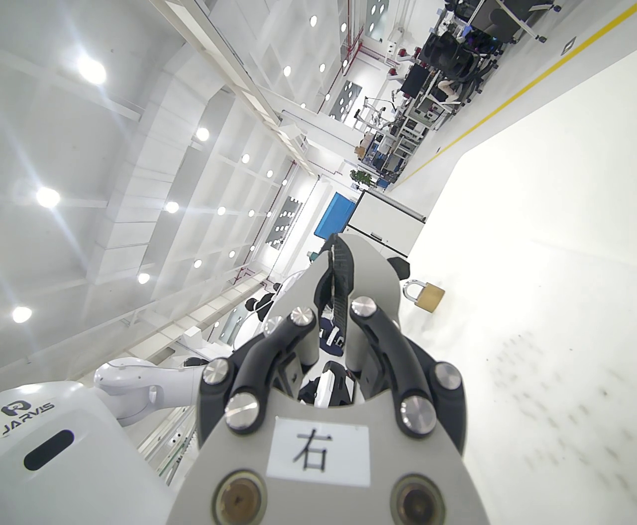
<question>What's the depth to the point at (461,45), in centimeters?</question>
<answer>331.1</answer>
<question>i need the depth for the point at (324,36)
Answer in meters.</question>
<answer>5.313</answer>
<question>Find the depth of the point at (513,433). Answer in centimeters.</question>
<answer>17.8</answer>
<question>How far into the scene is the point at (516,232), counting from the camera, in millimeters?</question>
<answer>293</answer>
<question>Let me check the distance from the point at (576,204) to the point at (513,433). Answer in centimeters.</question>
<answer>22.1</answer>
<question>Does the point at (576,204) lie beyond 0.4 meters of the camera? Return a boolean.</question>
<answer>False</answer>
